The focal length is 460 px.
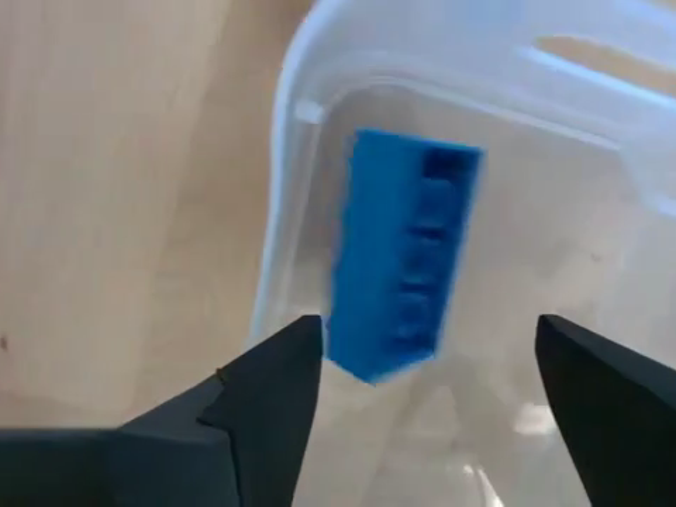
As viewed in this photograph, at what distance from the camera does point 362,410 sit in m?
0.174

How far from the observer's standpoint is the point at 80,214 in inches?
5.58

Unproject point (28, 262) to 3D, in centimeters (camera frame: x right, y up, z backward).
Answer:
(-9.2, -0.3, -14.5)

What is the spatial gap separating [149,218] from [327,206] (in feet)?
0.178

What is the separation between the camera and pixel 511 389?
0.183 m

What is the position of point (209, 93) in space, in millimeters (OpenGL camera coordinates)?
(-37, 46, -135)

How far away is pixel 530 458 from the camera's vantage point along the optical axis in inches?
7.80

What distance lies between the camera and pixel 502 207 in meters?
0.157

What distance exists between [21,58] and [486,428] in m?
0.202

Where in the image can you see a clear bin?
[658,211]

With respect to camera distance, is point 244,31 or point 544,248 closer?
point 244,31

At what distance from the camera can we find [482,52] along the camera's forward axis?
13.9 cm

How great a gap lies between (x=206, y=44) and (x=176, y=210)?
49mm

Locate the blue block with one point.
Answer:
[402, 254]

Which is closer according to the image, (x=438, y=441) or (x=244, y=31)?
(x=244, y=31)

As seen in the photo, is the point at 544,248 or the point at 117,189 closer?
the point at 117,189

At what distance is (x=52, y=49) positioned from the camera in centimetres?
12.7

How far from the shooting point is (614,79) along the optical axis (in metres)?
0.146

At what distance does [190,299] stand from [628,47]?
0.552 feet
